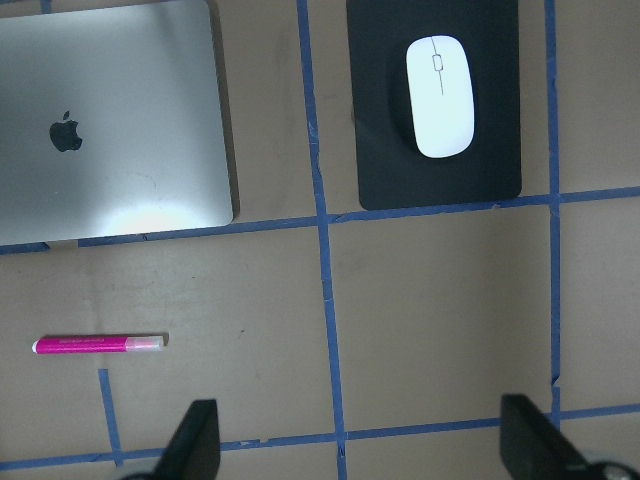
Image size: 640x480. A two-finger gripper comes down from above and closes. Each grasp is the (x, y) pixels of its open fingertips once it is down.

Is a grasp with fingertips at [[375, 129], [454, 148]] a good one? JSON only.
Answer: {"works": false, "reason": "finger_hits_object"}

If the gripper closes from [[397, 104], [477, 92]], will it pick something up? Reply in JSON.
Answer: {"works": true}

